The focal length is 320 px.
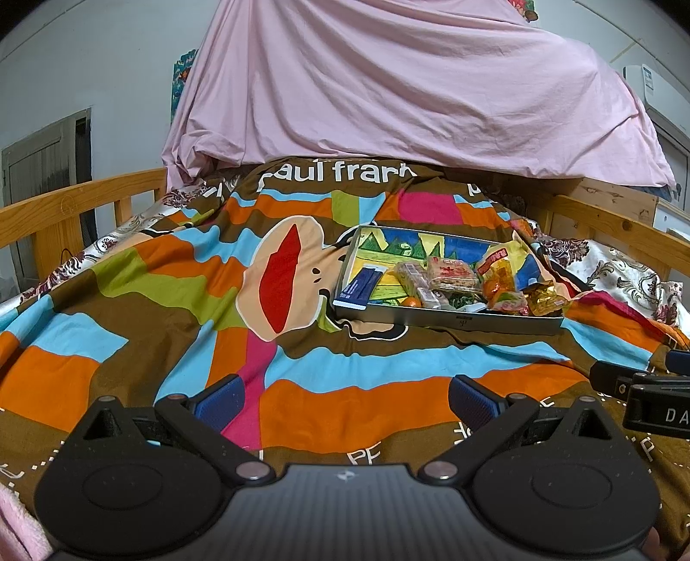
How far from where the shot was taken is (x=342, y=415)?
0.871 feet

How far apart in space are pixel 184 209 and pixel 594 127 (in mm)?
1041

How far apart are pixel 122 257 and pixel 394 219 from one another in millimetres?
498

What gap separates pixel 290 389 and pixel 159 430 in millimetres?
199

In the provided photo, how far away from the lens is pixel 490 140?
2.218ft

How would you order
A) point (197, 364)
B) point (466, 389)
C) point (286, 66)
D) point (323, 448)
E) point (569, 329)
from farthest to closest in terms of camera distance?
1. point (286, 66)
2. point (569, 329)
3. point (197, 364)
4. point (323, 448)
5. point (466, 389)

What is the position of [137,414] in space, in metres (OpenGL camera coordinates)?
(-0.064, -0.034, -0.077)

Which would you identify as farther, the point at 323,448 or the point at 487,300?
the point at 487,300

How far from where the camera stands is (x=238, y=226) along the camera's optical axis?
54.2cm

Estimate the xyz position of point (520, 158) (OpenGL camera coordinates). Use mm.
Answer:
(444, 365, -678)

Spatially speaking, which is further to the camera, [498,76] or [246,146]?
[246,146]

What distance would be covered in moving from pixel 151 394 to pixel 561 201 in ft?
3.077

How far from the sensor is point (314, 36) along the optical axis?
2.345 feet

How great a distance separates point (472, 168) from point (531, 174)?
0.161m

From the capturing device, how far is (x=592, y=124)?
56.3 cm

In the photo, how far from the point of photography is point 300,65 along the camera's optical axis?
76.2 centimetres

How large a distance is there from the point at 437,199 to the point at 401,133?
219 millimetres

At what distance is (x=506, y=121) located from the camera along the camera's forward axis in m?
0.635

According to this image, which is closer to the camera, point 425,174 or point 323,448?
point 323,448

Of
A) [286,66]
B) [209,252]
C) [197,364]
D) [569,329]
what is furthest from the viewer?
[286,66]

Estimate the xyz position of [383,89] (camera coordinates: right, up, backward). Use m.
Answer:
(0.094, 0.568, -0.723)

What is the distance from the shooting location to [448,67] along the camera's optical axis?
648 millimetres

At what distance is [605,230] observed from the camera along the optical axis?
0.531 metres
